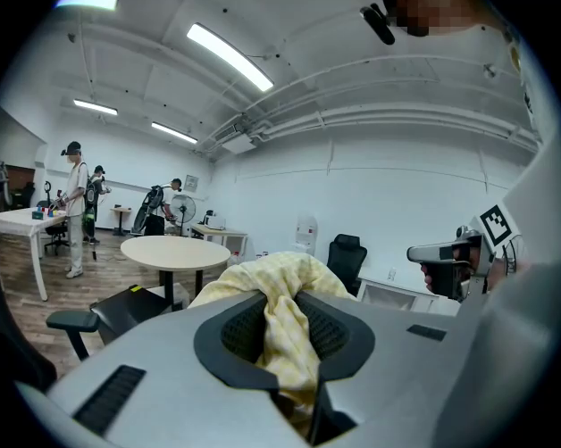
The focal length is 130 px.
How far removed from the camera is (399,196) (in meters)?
1.637

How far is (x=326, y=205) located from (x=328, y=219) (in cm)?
24.8

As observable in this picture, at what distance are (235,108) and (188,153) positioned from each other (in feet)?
10.869

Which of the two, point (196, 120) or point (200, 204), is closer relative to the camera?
point (196, 120)

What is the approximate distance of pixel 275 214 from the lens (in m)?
3.022

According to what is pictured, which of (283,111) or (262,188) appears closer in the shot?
(283,111)

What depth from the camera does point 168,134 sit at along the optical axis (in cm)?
335.5

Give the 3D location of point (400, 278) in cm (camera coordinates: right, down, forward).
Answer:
(142.7, 65.4, 123.0)

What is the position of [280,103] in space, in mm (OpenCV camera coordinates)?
(-7, -2778, 2483)

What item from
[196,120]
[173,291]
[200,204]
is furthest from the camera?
[200,204]

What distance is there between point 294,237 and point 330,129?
2437 mm

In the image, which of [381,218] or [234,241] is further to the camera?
[234,241]

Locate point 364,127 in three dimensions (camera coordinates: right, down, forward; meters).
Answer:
(1.630, -1.873, 2.027)

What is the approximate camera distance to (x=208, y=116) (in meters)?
3.011

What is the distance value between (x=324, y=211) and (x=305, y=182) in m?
0.768

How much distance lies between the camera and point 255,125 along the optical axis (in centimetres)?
283.5

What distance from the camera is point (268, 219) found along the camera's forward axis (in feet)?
10.258

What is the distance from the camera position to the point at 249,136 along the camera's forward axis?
302.9cm

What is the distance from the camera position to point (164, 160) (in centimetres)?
382.3

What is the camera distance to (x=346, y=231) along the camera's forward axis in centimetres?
208.6

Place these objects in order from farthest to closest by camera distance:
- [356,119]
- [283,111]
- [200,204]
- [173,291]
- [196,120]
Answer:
[200,204]
[196,120]
[283,111]
[356,119]
[173,291]

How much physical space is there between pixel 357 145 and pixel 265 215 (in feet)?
7.982

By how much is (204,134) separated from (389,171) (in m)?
5.304
